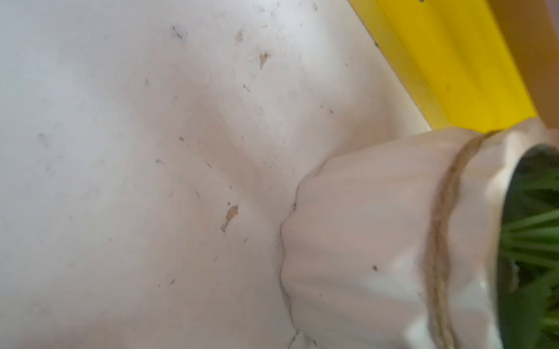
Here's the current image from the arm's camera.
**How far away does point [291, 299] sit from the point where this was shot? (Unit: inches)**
That's 5.3 in.

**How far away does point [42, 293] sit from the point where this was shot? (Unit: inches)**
That's 3.6 in.

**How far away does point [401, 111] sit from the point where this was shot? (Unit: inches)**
That's 7.8 in.

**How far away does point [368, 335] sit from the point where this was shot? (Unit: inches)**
That's 3.9 in.

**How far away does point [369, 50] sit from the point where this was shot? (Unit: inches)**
That's 7.4 in.

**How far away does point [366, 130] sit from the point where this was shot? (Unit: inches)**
That's 7.1 in.

